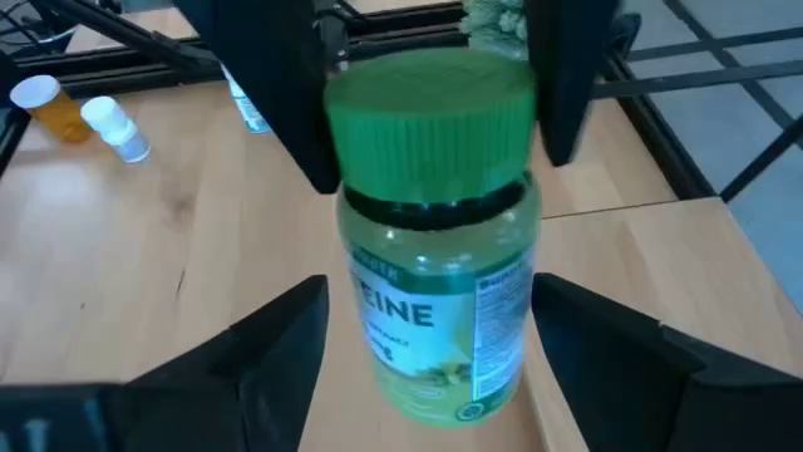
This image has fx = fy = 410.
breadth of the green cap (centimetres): 3.8
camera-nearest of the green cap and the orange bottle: green cap
